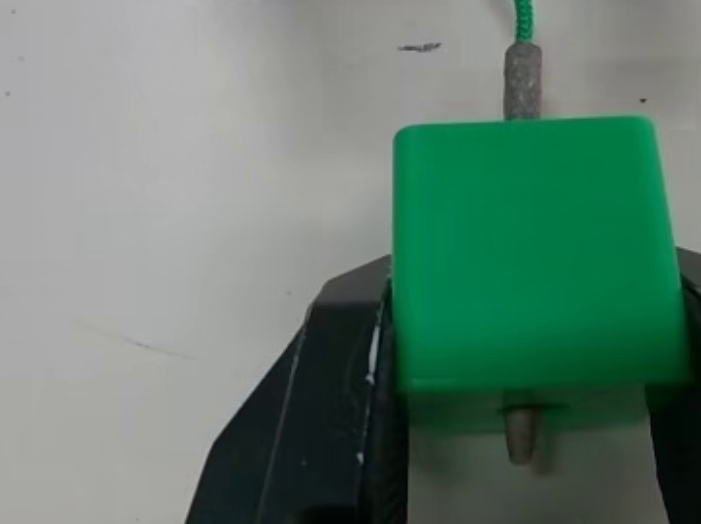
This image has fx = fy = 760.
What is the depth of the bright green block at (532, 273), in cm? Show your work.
Actual size ≈ 2.8 cm
Edges: (392, 280), (677, 267)
Size in pixels = sqrt((677 - 392)^2 + (280 - 267)^2) = 285 px
Distance from the camera = focal length * actual size / size in pixels = 760 * 2.8 / 285 = 7.5 cm
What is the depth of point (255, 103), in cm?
11.4
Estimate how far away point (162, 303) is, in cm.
10.3
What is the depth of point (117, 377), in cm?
9.9
